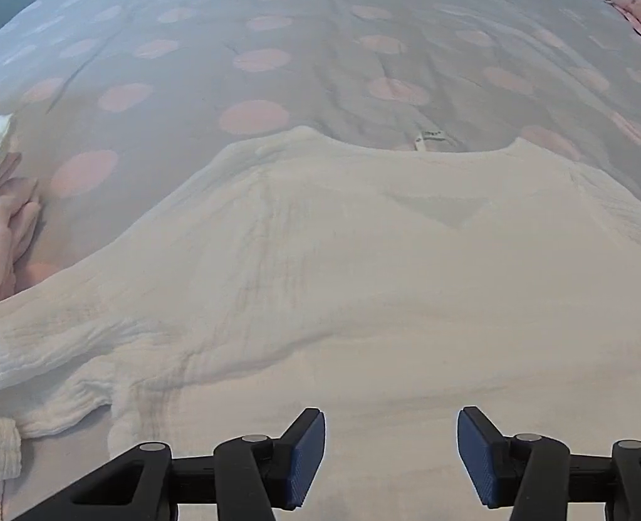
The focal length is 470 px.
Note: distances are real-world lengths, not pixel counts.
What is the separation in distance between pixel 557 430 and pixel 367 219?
0.714 feet

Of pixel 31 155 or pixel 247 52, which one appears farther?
pixel 247 52

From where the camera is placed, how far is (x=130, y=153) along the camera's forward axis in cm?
44.5

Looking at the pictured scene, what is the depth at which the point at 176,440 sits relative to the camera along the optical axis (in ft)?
0.844

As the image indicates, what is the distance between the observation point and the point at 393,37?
64.7cm

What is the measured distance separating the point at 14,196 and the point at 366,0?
0.687 metres

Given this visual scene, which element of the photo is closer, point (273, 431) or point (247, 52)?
point (273, 431)

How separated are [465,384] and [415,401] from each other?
0.119ft

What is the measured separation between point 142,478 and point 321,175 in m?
0.340

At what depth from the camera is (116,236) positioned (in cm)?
36.9

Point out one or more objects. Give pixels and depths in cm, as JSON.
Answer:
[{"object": "white crinkled shirt", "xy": [392, 278], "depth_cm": 34.2}, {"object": "dotted grey bedspread", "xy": [329, 14], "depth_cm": 70.5}]

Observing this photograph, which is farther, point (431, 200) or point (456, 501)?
point (431, 200)

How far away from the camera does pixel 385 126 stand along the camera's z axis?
18.80 inches

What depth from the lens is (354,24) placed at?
679 millimetres

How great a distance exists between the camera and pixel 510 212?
0.396m

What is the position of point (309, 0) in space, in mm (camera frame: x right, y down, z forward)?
(-35, -466, 753)

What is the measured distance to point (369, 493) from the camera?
24.2cm

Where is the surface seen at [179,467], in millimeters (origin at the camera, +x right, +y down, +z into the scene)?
(-32, 44, 92)
